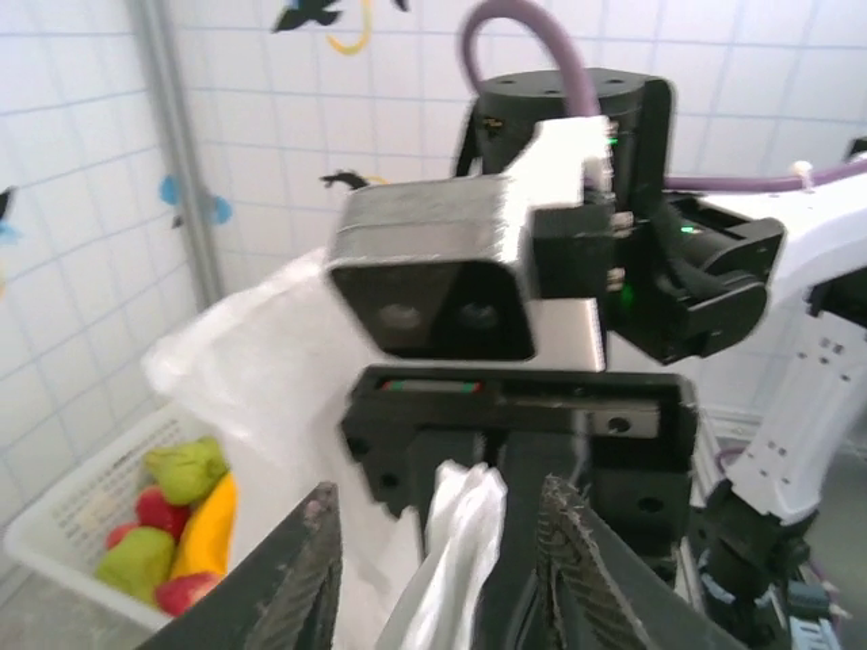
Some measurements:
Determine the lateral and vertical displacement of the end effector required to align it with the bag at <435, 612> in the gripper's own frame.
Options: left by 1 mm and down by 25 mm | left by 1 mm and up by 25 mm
left by 1 mm and down by 25 mm
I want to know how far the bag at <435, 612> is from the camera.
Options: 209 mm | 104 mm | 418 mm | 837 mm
104 mm
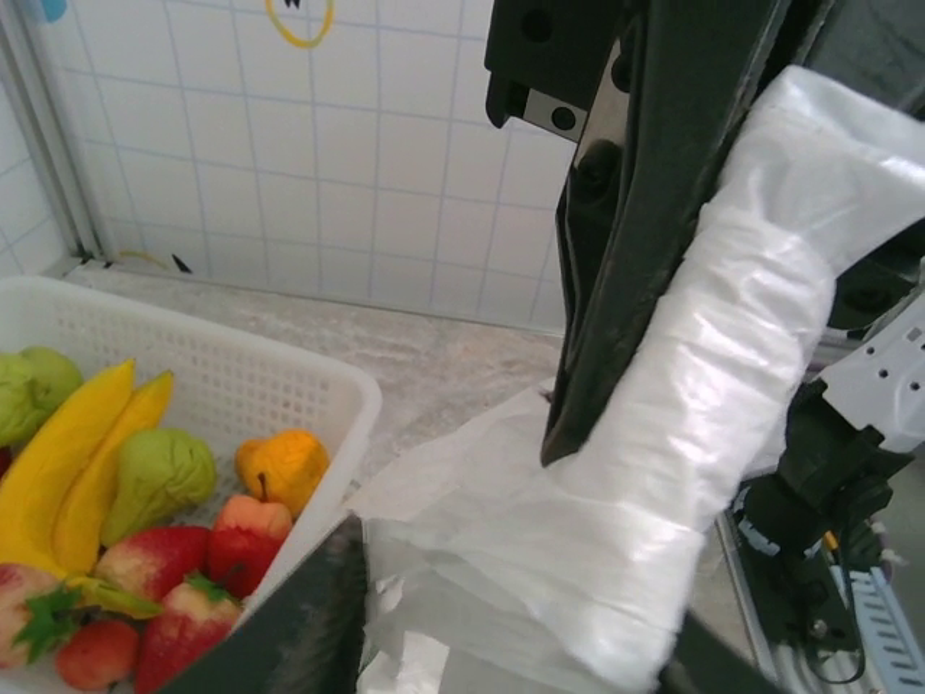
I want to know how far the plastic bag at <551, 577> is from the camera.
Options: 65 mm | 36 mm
65 mm
